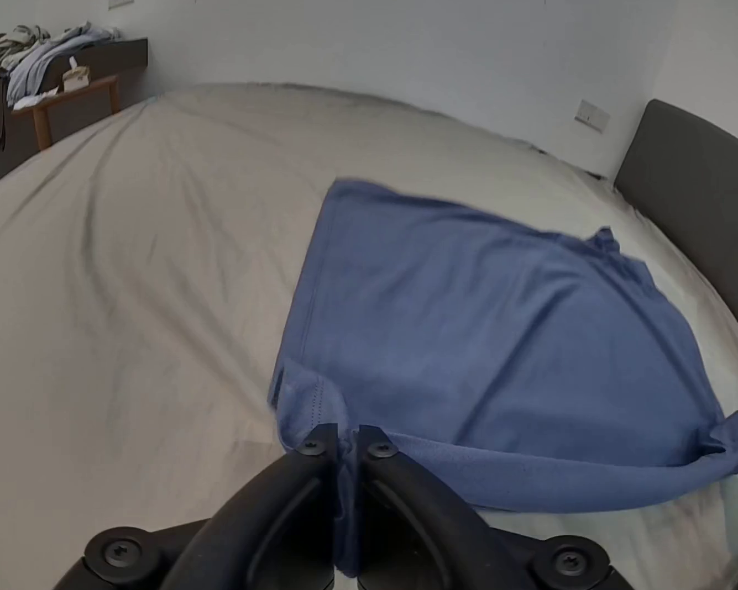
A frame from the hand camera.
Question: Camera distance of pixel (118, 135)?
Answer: 519 millimeters

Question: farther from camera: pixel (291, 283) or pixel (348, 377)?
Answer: Pixel (291, 283)

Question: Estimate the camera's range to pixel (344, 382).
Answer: 232 millimeters

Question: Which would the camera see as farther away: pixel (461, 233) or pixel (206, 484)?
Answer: Pixel (461, 233)

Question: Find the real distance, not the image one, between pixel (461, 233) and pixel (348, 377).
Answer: 288 millimeters

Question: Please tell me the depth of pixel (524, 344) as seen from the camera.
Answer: 300 millimeters

